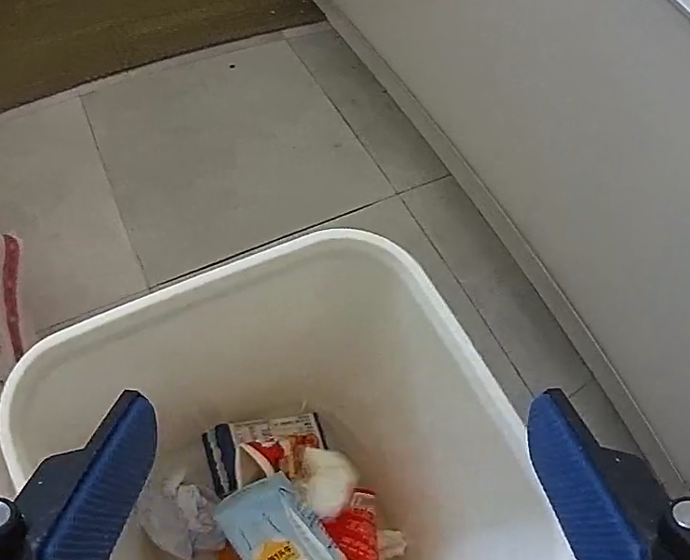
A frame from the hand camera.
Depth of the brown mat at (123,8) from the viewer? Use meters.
0.728

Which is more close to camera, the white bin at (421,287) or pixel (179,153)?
white bin at (421,287)

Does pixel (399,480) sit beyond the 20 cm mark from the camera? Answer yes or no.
Yes

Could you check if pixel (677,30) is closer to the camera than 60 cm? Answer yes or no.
Yes

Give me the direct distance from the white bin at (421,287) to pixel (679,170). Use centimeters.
22.4

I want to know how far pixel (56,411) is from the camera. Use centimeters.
25.1

